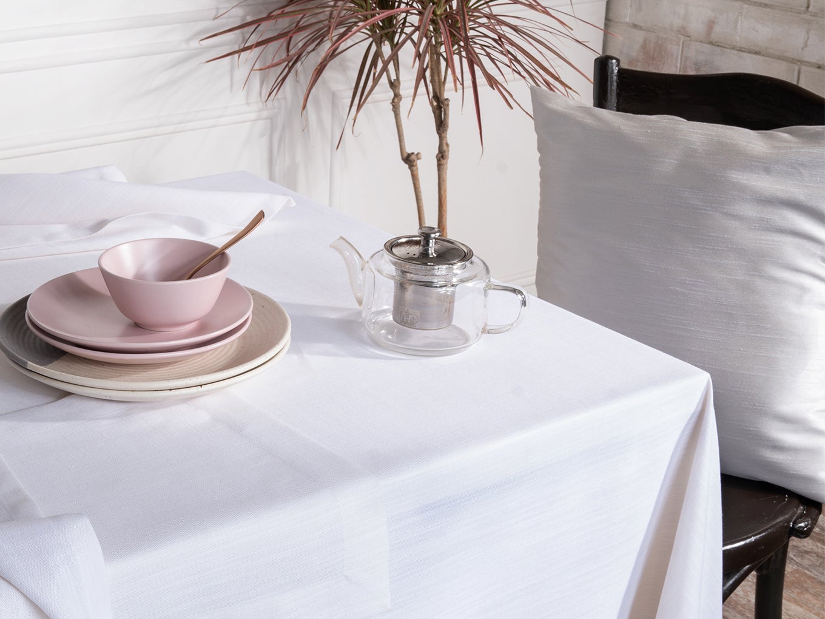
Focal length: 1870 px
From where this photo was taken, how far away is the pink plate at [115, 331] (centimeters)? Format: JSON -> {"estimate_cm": 169.3}
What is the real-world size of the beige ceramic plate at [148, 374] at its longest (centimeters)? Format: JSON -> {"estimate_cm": 24.9}
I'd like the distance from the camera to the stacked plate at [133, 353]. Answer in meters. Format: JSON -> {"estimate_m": 1.661}
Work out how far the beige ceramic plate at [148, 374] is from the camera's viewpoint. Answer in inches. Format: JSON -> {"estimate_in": 65.0}
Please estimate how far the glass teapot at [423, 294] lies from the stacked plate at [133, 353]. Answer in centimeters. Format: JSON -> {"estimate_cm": 29.0}
